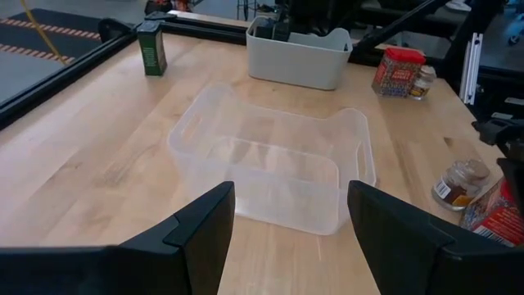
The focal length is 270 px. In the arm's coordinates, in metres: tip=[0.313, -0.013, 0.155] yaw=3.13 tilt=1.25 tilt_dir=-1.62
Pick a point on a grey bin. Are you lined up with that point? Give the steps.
Grey bin: pixel (299, 56)
Going straight down, the gripper lands: below the picture
Error right in the picture ≈ 0.059 m
Error up in the picture ≈ 0.399 m
Picture right, in the arm's axes = (cos(yaw), sin(yaw)) = (cos(3.13), sin(3.13)) = (-1.000, 0.012)
Picture up, in the arm's axes = (-sin(yaw), cos(yaw)) = (-0.012, -1.000)
Move = error right · picture right + error up · picture up = 0.059 · (-1.000, 0.012) + 0.399 · (-0.012, -1.000) = (-0.064, -0.398) m
New position = tip + move = (0.313, -0.013) + (-0.064, -0.398) = (0.249, -0.411) m
Distance to move = √((-0.064)² + (-0.398)²) = 0.403 m
Lined up (within 0.02 m)? 0.403 ≥ 0.02, so no
